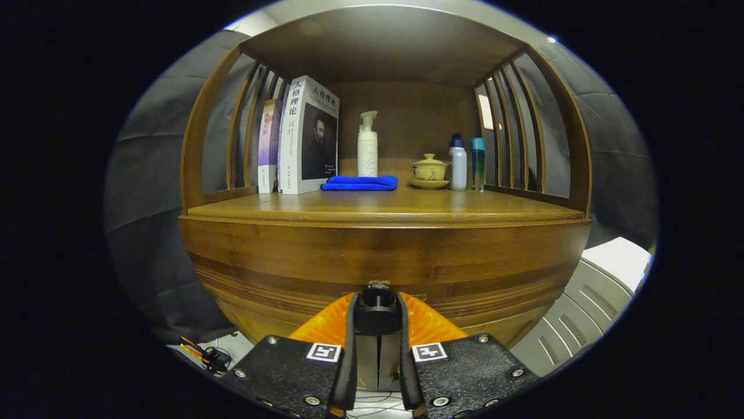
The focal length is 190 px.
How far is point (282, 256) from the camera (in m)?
0.159
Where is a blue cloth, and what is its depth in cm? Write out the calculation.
Pixel: (339, 182)
Endpoints: (326, 183), (397, 183)
Size in pixels = 397 - 326 = 71 px
Physical size: about 13.5 cm
Distance = focal length * physical size / size in pixels = 190 * 13.5 / 71 = 36.1 cm
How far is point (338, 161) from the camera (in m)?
0.484
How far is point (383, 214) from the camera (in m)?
0.152
